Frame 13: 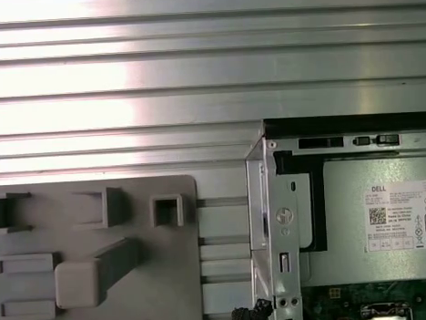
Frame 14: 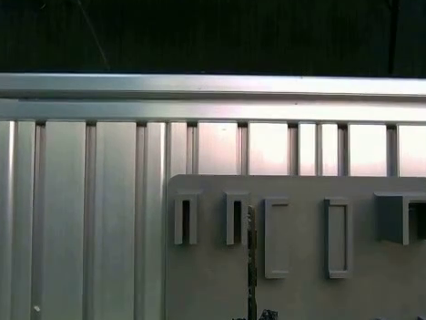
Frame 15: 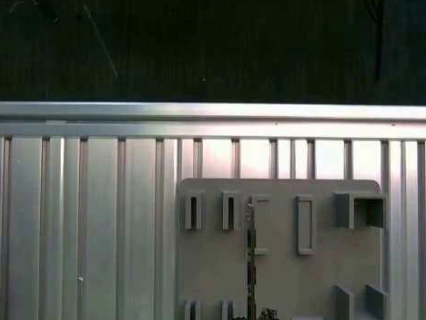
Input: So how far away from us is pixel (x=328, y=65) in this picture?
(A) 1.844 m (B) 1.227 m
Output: B
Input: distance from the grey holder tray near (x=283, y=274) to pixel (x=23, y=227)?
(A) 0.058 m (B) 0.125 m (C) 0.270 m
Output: C
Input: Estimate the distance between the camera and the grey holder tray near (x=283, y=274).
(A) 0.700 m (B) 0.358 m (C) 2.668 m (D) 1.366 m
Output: B
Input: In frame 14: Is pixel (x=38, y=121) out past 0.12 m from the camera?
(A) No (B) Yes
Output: B
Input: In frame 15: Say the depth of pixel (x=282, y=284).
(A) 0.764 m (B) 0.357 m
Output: B
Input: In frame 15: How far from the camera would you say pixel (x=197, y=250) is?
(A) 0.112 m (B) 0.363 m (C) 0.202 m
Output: B
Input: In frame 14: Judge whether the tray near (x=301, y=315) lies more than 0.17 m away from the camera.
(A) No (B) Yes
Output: B
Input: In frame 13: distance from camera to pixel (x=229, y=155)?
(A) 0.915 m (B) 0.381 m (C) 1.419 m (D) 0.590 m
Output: B
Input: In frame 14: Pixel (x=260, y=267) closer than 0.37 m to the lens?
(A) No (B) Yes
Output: B
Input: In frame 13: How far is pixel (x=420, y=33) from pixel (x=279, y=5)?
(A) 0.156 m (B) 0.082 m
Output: A
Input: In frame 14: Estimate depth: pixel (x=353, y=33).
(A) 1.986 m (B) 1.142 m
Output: B
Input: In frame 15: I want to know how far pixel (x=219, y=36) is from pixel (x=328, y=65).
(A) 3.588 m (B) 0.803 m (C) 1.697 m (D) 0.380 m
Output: D
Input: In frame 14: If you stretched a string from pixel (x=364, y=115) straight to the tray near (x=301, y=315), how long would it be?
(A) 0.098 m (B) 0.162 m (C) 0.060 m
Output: B
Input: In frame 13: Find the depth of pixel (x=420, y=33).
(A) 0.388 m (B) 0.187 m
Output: A
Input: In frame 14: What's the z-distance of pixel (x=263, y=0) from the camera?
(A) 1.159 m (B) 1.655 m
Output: A
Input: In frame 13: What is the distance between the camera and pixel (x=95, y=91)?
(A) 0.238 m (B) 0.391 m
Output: B
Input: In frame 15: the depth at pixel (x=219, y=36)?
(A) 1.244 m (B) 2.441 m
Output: A
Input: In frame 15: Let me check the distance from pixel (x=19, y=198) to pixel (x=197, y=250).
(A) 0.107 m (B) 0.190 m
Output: B
